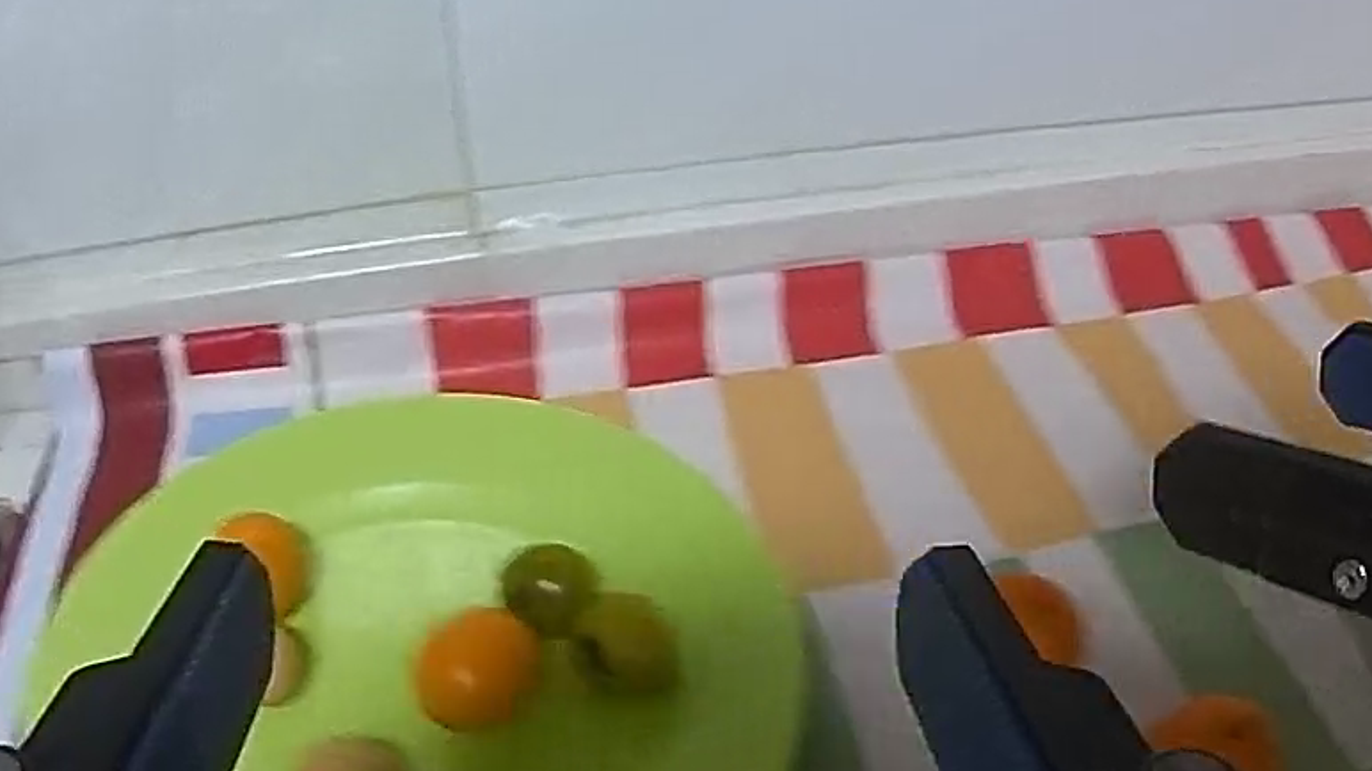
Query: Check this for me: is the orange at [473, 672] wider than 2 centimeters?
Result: Yes
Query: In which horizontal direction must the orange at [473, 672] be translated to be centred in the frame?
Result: right
